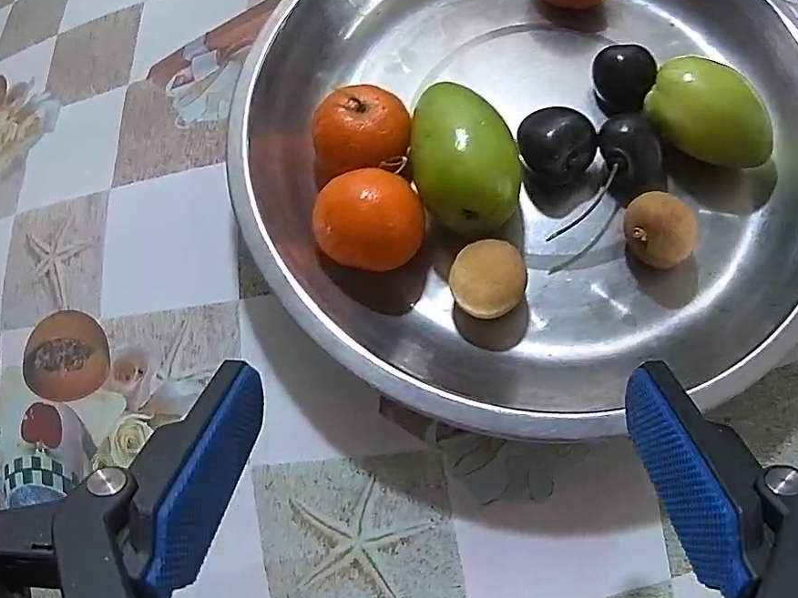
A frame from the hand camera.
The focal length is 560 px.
Q1. To slide the green fruit near (703, 106) toward the centre of the photo, which side of it should I push, right or left?
[A] right [B] left
A1. [A]

Q2. If you edit the photo so the green fruit near (703, 106) and the orange near (369, 221) trade places, would the green fruit near (703, 106) then be on the left or right of the orange near (369, 221)?
[A] left [B] right
A2. [A]

Q3. If the image is revealed gradually from the bottom up, which of the green fruit near (703, 106) or the orange near (369, 221) appears last?
[A] the orange [B] the green fruit
A3. [B]

